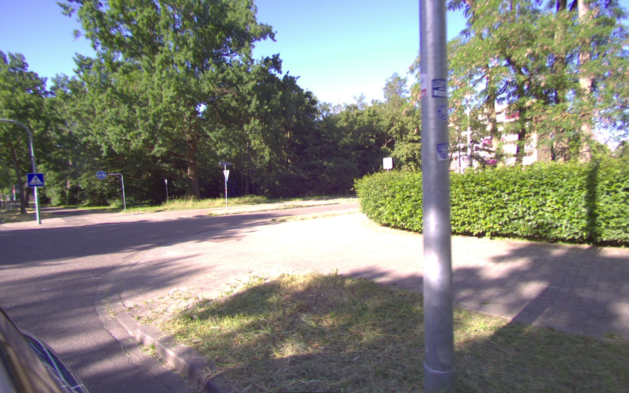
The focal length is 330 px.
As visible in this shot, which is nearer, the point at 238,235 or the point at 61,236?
the point at 238,235

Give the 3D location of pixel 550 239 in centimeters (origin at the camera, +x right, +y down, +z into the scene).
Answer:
(475, 85, 645)

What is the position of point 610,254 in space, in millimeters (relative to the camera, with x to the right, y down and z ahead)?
(4748, 904, 5158)

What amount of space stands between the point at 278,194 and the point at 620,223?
32.6 meters

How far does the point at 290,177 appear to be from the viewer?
37278 millimetres

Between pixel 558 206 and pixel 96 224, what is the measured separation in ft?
68.6

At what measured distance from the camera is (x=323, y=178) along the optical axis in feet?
117

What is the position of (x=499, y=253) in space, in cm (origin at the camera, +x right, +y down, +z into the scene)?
(321, 96, 553)

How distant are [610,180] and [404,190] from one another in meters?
3.85

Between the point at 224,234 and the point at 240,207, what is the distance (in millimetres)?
14310

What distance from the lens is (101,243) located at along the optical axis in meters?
10.3

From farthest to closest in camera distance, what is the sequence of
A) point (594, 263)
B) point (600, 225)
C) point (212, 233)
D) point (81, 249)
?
point (212, 233), point (81, 249), point (600, 225), point (594, 263)

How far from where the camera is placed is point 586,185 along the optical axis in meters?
5.55

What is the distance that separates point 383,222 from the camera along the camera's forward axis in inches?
376

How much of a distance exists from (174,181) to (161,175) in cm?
414

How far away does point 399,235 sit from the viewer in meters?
8.15

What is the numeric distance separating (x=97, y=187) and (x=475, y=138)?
6266 cm

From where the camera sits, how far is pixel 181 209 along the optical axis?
24.5 metres

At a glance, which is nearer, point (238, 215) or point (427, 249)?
point (427, 249)

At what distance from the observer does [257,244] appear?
27.9 ft

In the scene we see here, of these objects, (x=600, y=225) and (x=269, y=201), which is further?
(x=269, y=201)

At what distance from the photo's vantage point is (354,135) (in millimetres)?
48281

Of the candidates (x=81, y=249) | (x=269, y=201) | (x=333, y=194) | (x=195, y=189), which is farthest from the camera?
(x=333, y=194)
